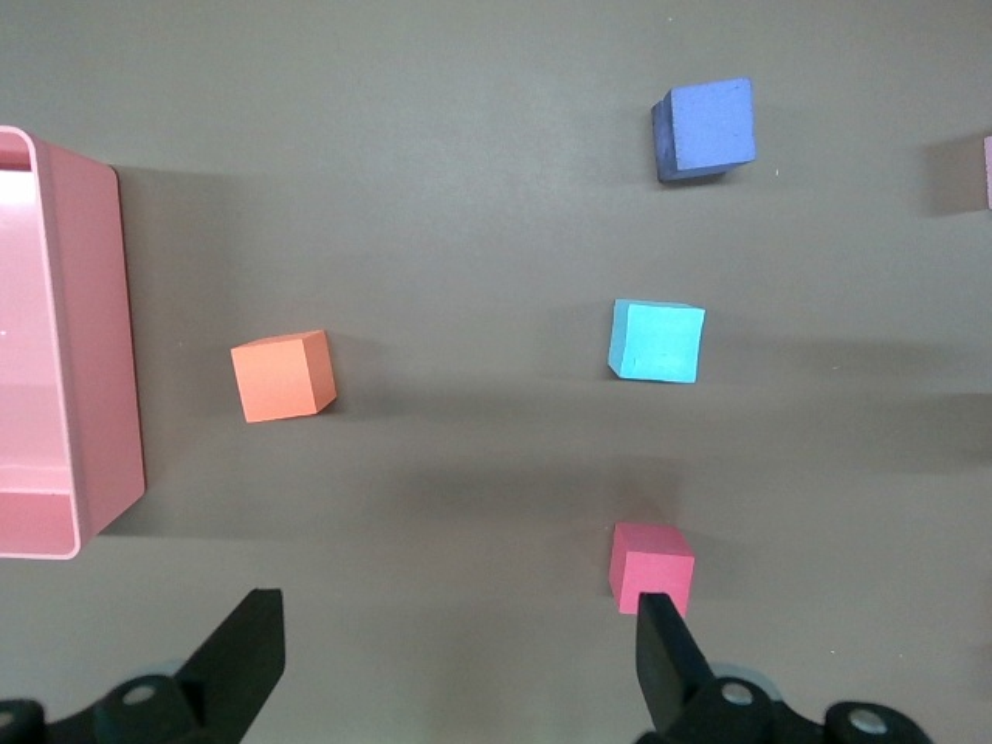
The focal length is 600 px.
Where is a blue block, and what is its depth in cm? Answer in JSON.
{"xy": [704, 123], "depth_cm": 43.7}
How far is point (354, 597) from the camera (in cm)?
58.5
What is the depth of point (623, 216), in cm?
50.9
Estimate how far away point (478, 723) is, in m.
0.612
